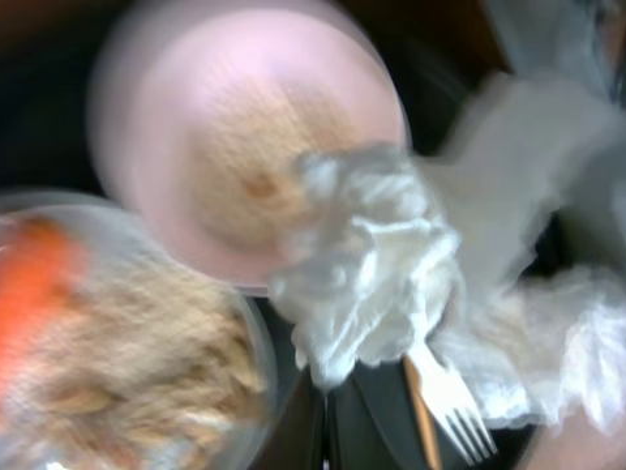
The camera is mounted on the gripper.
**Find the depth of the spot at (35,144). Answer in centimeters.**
around 20.9 centimeters

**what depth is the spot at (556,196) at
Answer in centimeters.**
around 19.7 centimeters

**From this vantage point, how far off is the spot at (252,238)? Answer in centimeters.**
around 21.6 centimeters

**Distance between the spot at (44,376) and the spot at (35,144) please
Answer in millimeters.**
around 117 millimeters

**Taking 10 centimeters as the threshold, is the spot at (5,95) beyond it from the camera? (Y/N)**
Y

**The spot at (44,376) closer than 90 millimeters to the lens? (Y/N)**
N

